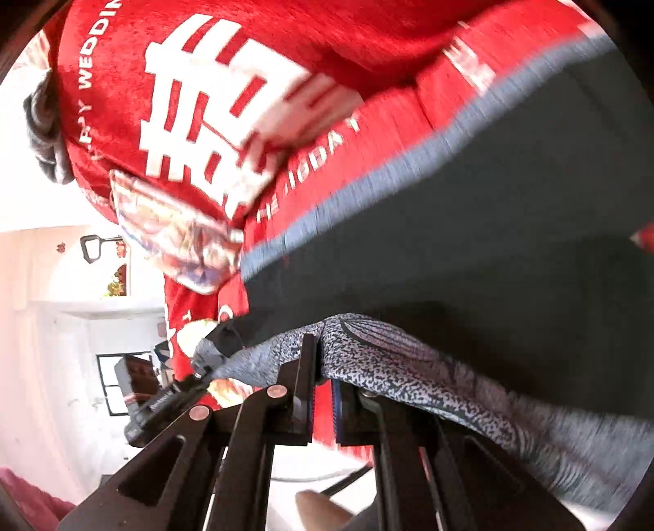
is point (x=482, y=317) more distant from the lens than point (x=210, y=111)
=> No
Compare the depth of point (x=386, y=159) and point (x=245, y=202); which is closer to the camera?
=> That's point (x=386, y=159).
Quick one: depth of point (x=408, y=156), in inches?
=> Roughly 8.3 in.
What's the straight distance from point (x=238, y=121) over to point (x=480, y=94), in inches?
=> Straight line: 11.4 in.
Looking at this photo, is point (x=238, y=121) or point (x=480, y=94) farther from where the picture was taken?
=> Point (x=238, y=121).
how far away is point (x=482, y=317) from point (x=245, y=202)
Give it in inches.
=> I'd say 16.4 in.
